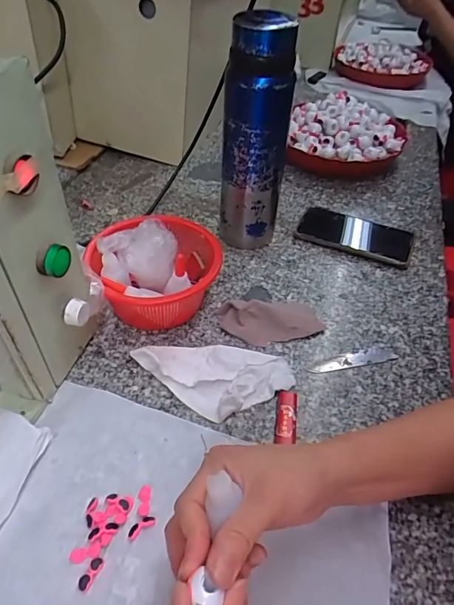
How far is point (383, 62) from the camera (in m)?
1.04
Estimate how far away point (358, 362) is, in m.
0.48
